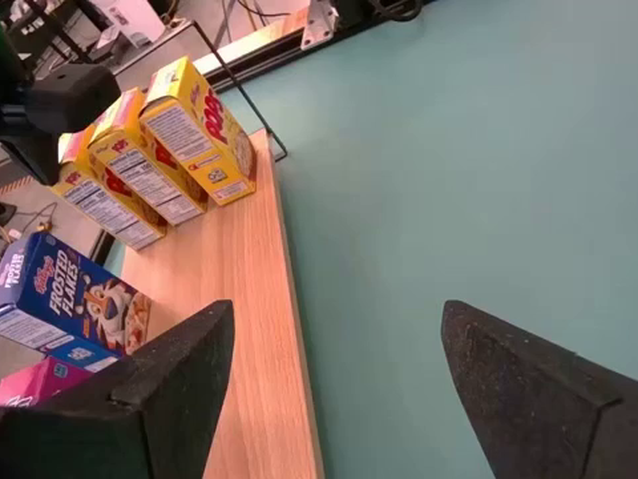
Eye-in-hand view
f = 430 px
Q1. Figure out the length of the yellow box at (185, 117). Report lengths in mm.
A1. It's about 132 millimetres long.

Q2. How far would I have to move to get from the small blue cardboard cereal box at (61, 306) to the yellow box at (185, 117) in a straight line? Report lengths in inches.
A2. My estimate is 7.0 inches.

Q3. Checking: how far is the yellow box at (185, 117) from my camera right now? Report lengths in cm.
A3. Looks like 35.8 centimetres.

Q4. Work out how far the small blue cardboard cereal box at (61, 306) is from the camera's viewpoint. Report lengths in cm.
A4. Its depth is about 31.8 centimetres.

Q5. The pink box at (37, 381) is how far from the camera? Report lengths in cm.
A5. About 22.5 centimetres.

